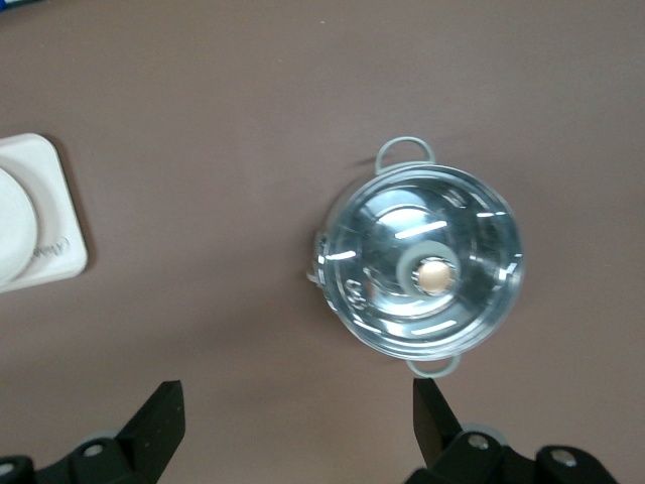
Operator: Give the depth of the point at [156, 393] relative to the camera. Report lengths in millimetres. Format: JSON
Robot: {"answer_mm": 135}
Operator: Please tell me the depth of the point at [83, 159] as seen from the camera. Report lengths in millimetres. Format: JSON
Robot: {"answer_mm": 588}
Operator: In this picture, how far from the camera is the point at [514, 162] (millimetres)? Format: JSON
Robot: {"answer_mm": 579}
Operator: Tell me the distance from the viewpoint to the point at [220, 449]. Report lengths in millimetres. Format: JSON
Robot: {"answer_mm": 656}
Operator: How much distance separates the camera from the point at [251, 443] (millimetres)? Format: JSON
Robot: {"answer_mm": 653}
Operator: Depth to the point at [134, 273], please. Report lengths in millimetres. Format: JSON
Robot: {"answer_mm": 614}
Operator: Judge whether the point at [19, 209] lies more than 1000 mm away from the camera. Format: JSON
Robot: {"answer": false}
